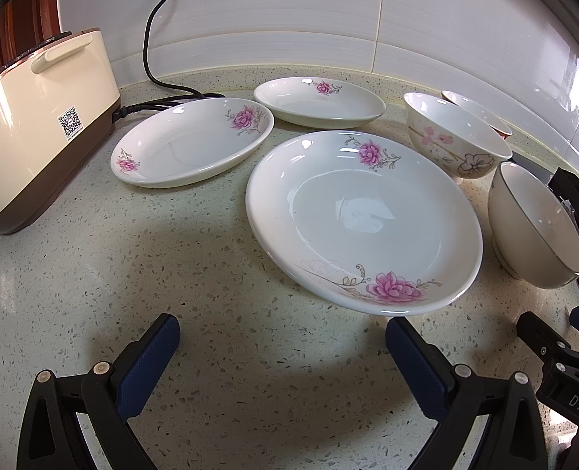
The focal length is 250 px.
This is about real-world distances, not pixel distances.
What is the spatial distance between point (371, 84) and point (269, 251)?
12.73 inches

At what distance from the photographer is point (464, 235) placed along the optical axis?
124 millimetres

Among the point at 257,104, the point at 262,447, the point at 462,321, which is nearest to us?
the point at 262,447

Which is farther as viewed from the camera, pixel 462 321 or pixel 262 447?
pixel 462 321

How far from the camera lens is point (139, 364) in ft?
0.212

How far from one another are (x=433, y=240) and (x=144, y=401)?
0.564ft

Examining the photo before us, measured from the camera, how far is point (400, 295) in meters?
0.110

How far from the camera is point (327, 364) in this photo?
0.331ft

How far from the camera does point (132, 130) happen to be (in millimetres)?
193

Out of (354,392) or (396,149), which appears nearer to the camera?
(354,392)

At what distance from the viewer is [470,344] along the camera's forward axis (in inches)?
3.99

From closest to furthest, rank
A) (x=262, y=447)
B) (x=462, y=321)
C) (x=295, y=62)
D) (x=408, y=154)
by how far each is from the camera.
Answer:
(x=262, y=447) < (x=462, y=321) < (x=408, y=154) < (x=295, y=62)

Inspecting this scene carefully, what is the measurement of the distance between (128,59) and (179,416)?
47.0cm

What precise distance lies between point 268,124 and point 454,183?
0.150 meters

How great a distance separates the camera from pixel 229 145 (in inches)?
8.27

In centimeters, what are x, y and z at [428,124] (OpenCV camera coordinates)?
(10.1, -8.1, 14.5)

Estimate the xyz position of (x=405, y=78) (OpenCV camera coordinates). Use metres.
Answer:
(0.179, -0.240, 0.289)

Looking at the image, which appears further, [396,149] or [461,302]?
[396,149]

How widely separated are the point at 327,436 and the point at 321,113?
0.968ft

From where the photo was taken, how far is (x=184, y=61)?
282mm

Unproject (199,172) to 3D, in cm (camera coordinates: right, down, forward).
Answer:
(-5.8, -4.1, 15.0)

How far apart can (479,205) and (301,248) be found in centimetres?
18.0

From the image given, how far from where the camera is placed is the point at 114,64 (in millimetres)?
263
